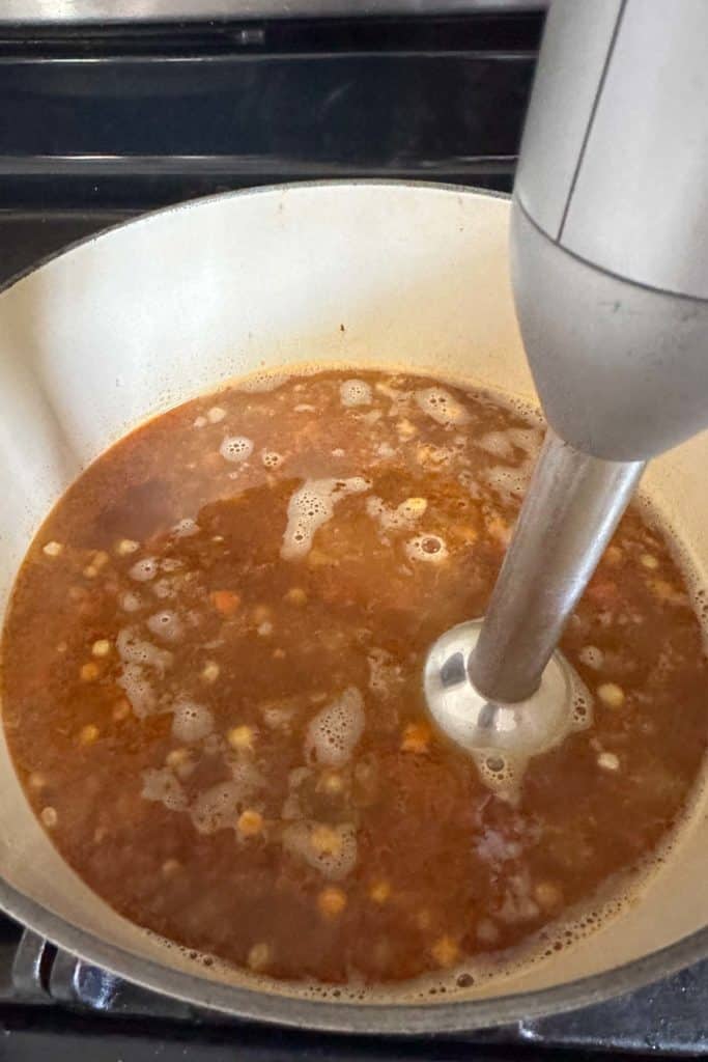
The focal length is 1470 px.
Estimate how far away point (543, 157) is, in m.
0.472
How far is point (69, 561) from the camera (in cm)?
82.0
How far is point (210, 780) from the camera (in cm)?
72.7
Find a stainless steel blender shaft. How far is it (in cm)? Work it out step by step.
Pixel: (548, 565)
Opposite edges: (489, 699), (593, 458)
Span in pixels = sqrt((593 - 489)^2 + (699 - 458)^2) = 262 px
Actual span ≈ 10.5 cm
Distance = focal length * actual span / span in pixels = 1470 * 10.5 / 262 = 58.9 cm
